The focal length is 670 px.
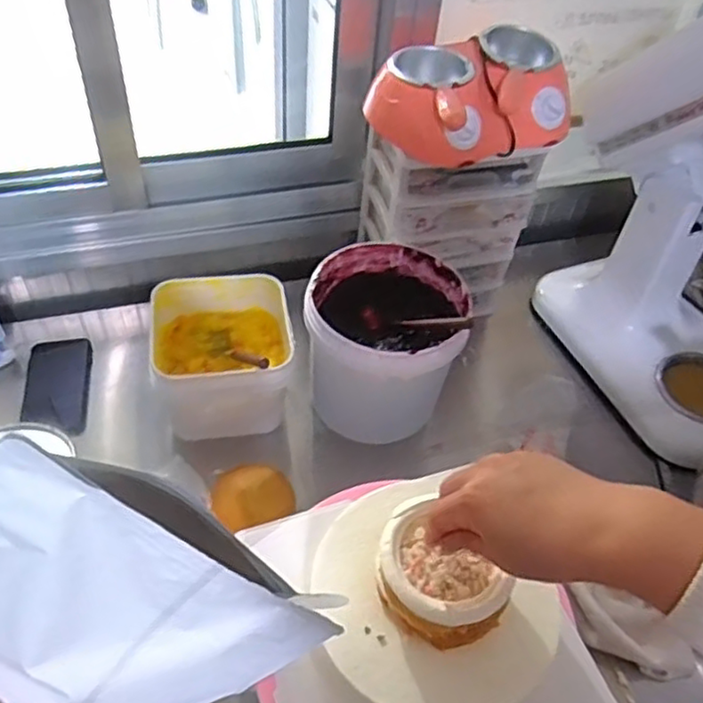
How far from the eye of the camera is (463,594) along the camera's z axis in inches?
18.86

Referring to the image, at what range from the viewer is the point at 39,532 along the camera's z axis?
0.28m

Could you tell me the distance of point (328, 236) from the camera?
1.03 meters

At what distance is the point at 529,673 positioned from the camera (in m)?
0.50

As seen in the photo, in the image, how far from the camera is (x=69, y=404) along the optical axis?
85.7 centimetres

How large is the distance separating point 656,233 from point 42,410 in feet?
2.71

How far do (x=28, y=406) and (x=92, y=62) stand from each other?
1.387 feet

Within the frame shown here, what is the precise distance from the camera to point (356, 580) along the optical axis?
535mm

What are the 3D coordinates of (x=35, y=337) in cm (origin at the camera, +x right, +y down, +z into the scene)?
(-47.8, -2.1, 101.4)

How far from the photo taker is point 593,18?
0.93 m

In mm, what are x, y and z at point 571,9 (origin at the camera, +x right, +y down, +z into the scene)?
(302, -469, 920)

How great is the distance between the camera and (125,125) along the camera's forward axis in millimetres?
820

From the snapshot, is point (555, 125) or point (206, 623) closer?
point (206, 623)

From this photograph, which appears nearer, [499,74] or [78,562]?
[78,562]

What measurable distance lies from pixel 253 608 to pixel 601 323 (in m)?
0.78

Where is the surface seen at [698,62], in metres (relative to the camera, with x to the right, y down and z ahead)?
(0.438, -0.365, 0.848)

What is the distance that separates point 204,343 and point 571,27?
66.9 cm

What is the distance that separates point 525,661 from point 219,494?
1.313ft

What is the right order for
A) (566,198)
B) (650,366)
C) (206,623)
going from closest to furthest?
1. (206,623)
2. (650,366)
3. (566,198)

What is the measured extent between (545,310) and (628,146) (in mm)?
263

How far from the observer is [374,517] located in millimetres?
572

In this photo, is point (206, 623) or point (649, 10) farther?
point (649, 10)

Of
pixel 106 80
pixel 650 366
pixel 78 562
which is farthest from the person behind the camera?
pixel 650 366
